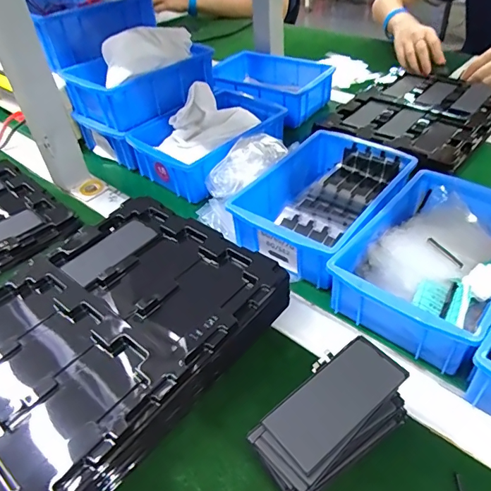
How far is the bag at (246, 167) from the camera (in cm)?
53.5
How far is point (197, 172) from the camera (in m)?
0.584
